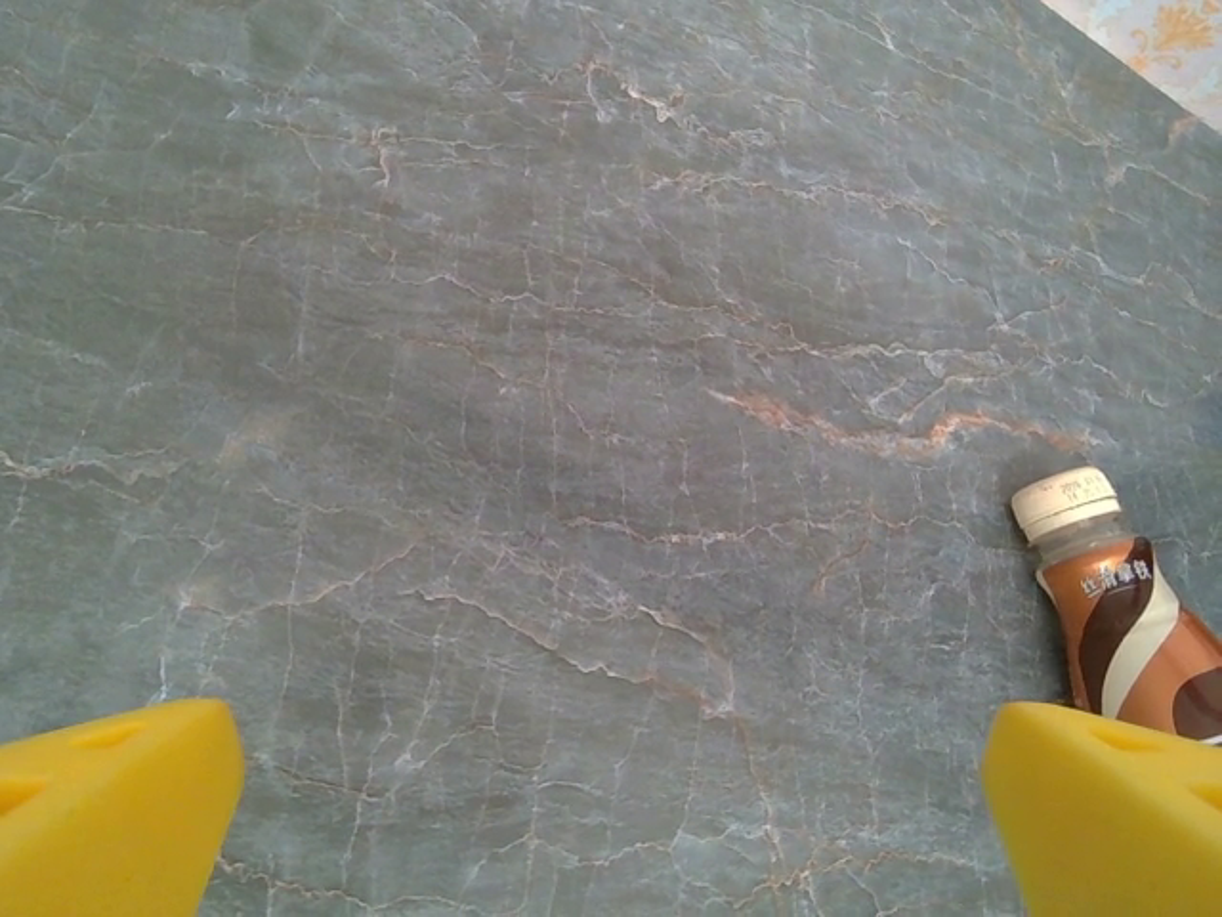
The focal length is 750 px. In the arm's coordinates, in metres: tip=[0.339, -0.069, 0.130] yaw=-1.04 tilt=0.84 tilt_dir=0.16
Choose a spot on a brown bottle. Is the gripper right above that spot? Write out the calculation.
Brown bottle: pixel (1127, 633)
Going straight down, the gripper lands at: (450, 721)
Error right in the picture ≈ 0.211 m
Error up in the picture ≈ 0.023 m
Picture right, in the arm's axes = (cos(yaw), sin(yaw)) = (cos(-1.04), sin(-1.04)) = (0.506, -0.862)
Picture up, in the arm's axes = (-sin(yaw), cos(yaw)) = (0.862, 0.506)
Move = error right × picture right + error up × picture up = 0.211 × (0.506, -0.862) + 0.023 × (0.862, 0.506) = (0.127, -0.170) m
Goal = tip + move = (0.339, -0.069) + (0.127, -0.170) = (0.466, -0.239) m
Length of the move = √(0.127² + (-0.170)²) = 0.212 m
Lined up (within 0.02 m)? 0.212 ≥ 0.02, so no
